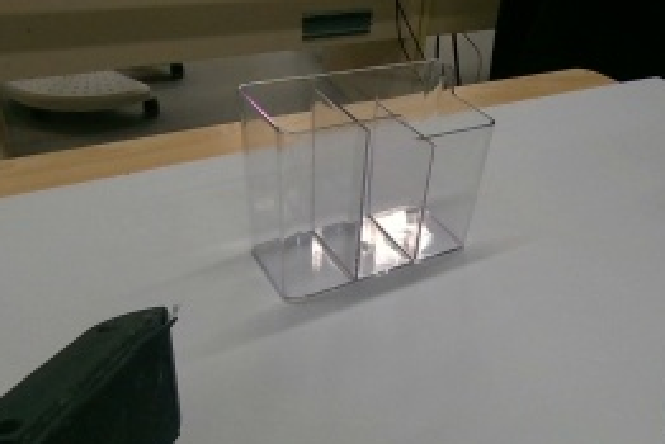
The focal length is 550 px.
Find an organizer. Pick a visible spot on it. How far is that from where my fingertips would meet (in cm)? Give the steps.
Where the fingertips would meet: pixel (413, 333), depth ≈ 11.4 cm
Organizer: pixel (366, 138), depth ≈ 26.0 cm
Forward = object depth - fingertip depth = 26.0 - 11.4 = 14.6 cm
Right of the fingertips ≈ -0.9 cm
Down from the fingertips ≈ -8.3 cm
Straight-line distance = √(forward² + right² + down²) = √(14.6² + (-0.9)² + (-8.3)²) = 16.8 cm
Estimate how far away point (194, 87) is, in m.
2.023
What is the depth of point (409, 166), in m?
0.286
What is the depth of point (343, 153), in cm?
26.0
